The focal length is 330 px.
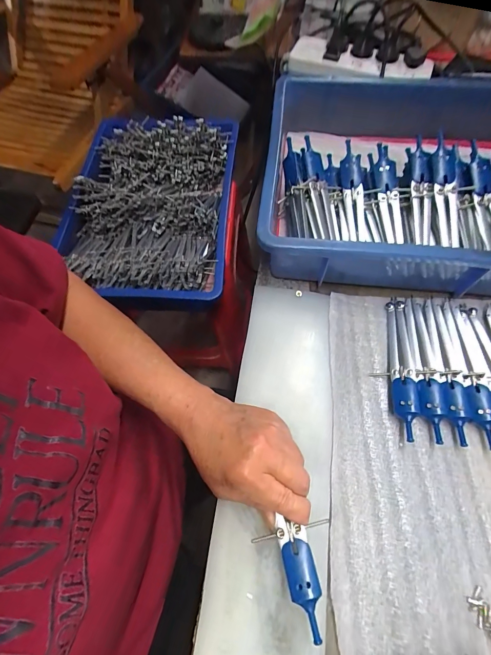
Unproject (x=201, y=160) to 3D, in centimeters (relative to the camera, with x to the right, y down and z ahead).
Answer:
(-8.8, -33.2, 64.7)

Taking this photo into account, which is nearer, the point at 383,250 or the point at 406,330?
the point at 383,250

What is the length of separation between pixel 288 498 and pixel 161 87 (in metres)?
1.952

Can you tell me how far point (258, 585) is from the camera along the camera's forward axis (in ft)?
0.815

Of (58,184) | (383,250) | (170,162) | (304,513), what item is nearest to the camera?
(304,513)

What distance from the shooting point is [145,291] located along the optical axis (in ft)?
1.629

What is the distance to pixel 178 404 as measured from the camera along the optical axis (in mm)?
271

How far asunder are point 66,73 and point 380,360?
1507 millimetres

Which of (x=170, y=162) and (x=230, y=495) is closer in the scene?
(x=230, y=495)

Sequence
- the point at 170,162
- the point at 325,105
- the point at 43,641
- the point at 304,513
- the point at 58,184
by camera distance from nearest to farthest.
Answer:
the point at 43,641 → the point at 304,513 → the point at 325,105 → the point at 170,162 → the point at 58,184

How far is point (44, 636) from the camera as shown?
16.3 cm

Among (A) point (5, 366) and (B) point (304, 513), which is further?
(B) point (304, 513)

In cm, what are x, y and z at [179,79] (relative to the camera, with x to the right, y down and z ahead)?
(-31.1, -117.1, 153.6)

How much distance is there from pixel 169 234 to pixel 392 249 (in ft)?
1.340

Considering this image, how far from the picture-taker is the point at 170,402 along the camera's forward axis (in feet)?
0.892

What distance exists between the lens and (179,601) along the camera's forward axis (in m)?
0.370

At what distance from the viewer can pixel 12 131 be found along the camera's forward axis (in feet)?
3.826

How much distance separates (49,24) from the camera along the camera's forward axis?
118.3 cm

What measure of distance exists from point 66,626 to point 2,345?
15.7 centimetres

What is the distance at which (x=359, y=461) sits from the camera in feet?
0.951

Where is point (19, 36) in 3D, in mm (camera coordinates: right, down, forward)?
(-867, -1116, 1247)

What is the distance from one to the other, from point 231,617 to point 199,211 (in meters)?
0.551

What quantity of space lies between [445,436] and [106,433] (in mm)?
289
